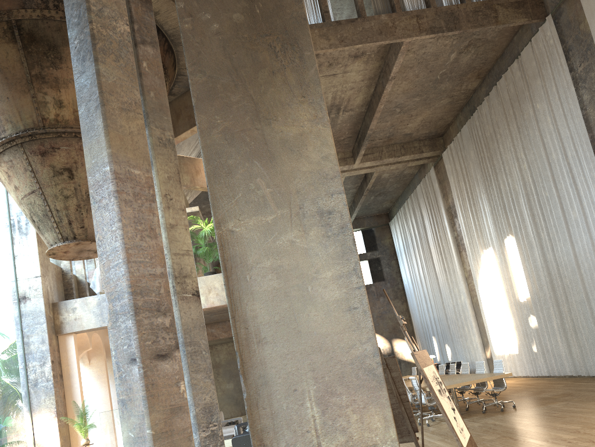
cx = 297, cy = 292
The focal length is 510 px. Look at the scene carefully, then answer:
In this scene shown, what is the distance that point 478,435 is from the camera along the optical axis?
8.37 metres

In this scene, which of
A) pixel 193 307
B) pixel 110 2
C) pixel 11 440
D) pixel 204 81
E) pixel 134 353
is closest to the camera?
pixel 134 353

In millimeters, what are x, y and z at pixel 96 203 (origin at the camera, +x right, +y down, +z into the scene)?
(-1344, -596, 3418)

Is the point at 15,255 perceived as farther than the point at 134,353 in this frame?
Yes

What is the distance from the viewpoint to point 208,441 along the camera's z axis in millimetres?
4902

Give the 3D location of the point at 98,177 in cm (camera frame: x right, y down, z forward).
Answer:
(-133, -77, 340)

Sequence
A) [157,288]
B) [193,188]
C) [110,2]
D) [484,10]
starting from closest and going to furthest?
1. [157,288]
2. [110,2]
3. [193,188]
4. [484,10]

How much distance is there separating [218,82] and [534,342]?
1412 centimetres

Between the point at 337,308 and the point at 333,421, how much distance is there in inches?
33.9

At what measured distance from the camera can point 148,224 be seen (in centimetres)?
341

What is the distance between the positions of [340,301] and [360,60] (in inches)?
457

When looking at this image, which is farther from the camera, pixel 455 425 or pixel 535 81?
pixel 535 81

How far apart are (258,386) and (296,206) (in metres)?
1.46

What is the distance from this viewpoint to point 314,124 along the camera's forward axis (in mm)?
4258

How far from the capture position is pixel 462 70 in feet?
49.9

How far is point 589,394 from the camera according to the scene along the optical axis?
1049 cm

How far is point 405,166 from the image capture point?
20.6m

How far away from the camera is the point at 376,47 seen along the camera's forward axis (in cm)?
1325

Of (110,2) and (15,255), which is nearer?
(110,2)

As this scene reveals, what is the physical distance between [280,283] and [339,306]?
0.50 metres

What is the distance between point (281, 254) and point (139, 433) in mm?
1714

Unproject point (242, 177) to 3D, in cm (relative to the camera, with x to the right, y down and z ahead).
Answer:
(-45, -94, 414)

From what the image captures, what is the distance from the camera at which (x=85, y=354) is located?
12.7 m
